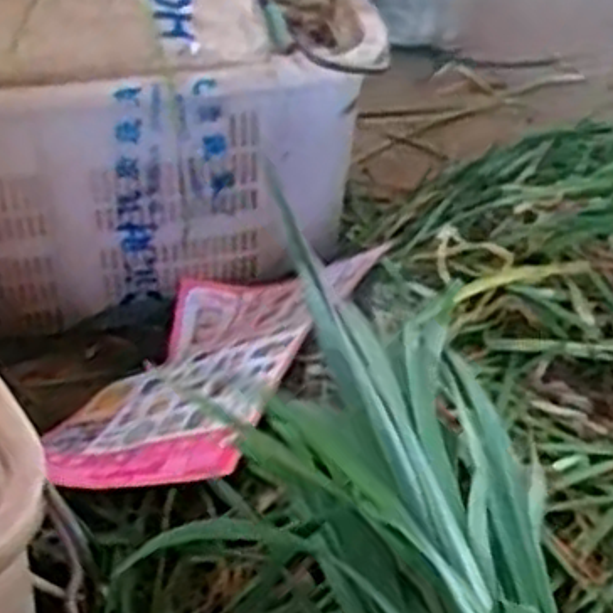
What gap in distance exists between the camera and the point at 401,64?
167.6 cm

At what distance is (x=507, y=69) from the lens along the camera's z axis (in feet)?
5.662

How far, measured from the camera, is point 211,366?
0.962 meters

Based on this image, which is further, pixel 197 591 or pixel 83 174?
pixel 83 174

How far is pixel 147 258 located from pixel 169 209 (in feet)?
0.246

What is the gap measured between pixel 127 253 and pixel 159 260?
0.038 m

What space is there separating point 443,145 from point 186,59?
0.626m

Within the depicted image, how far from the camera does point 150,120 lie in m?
0.995

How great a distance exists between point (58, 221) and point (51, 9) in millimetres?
210

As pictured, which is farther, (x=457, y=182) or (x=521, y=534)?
(x=457, y=182)

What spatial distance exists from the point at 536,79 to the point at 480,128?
177mm

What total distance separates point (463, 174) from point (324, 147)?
9.04 inches

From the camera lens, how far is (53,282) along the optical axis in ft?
3.763

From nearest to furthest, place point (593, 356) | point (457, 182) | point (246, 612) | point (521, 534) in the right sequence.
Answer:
point (521, 534) < point (246, 612) < point (593, 356) < point (457, 182)

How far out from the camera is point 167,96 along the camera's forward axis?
38.76 inches

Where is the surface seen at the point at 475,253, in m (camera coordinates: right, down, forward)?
(0.158, -0.049, 0.997)

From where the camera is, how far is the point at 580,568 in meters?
0.780

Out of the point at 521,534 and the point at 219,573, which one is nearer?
the point at 521,534

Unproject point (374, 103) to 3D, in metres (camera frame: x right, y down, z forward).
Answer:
(0.099, -0.295, 1.561)

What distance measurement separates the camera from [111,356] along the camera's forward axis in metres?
1.228

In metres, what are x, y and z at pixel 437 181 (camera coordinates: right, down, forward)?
(0.154, -0.148, 1.265)

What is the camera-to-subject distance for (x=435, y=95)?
162.2 cm

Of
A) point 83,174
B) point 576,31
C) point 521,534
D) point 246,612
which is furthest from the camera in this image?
point 576,31
